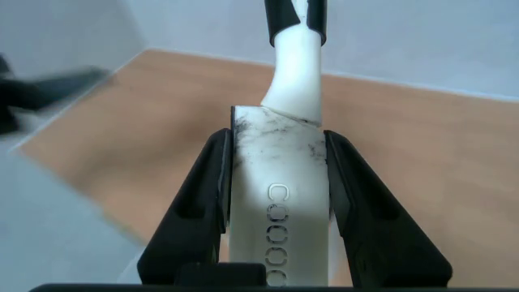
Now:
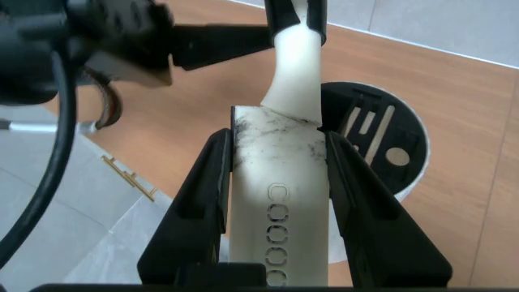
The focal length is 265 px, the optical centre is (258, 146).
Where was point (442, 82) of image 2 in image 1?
[395, 111]
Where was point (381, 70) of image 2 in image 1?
[340, 105]
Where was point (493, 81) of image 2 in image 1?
[440, 106]
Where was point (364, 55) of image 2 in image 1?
[325, 93]
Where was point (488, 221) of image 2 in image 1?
[441, 243]
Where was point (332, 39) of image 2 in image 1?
hidden
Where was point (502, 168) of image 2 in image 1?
[452, 188]
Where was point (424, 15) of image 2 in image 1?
[370, 54]
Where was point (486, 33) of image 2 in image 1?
[425, 65]
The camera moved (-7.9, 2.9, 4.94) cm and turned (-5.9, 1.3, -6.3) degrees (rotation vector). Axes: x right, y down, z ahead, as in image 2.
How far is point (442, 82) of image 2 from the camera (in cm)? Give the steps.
In image 1: (395, 111)
Lens distortion: small
With the camera's turn undone = (395, 111) rotated by (5.9, -1.3, 6.3) degrees = (394, 99)
Disparity in x = 394 - 442 = -48 px
Pixels from centre = 394 - 258 = 136 px
Depth = (focal length * move right - pixels from centre * move ahead) / disparity = (265 * (-7.9) - 136 * 4.94) / (-48) = (-2093.5 - 671.84) / (-48) = -2765.34 / (-48) = 57.6 cm
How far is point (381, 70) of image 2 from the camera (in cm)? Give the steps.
In image 1: (340, 105)
Lens distortion: small
With the camera's turn undone = (340, 105) rotated by (5.9, -1.3, 6.3) degrees = (341, 86)
Disparity in x = 341 - 381 = -40 px
Pixels from centre = 341 - 258 = 83 px
Depth = (focal length * move right - pixels from centre * move ahead) / disparity = (265 * (-7.9) - 83 * 4.94) / (-40) = (-2093.5 - 410.02) / (-40) = -2503.52 / (-40) = 62.6 cm
